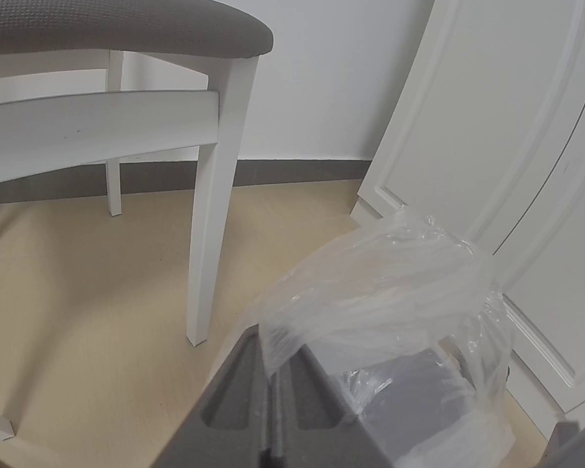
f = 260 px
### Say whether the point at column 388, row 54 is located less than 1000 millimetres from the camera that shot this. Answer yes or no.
yes

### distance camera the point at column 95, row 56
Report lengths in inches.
~11.2 inches

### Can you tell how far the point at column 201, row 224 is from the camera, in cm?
~23.4 centimetres

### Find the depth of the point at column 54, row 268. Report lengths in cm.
~37.8 centimetres

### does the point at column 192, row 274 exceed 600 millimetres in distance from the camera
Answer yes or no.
no

